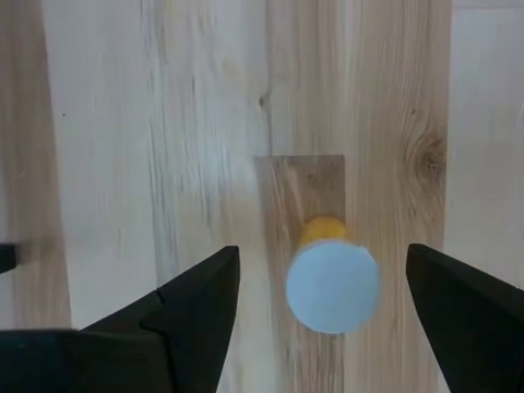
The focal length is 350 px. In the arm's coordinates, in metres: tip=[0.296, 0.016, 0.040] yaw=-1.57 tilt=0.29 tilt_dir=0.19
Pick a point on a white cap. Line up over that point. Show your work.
White cap: pixel (333, 286)
Spot straight below the gripper: (323, 261)
Gap right in the image ≈ 0.002 m
Gap up in the image ≈ -0.004 m
Image right, in the arm's axes = (cos(yaw), sin(yaw)) = (cos(-1.57), sin(-1.57)) = (0.001, -1.000)
Image up, in the arm's axes = (-sin(yaw), cos(yaw)) = (1.000, 0.001)
Move = gap right × image right + gap up × image up = 0.002 × (0.001, -1.000) + (-0.004) × (1.000, 0.001) = (-0.004, -0.002) m
New position = tip + move = (0.296, 0.016) + (-0.004, -0.002) = (0.292, 0.014) m
Distance to move = √((-0.004)² + (-0.002)²) = 0.004 m
Lined up to begin with (within 0.02 m)? 0.004 < 0.02, so yes
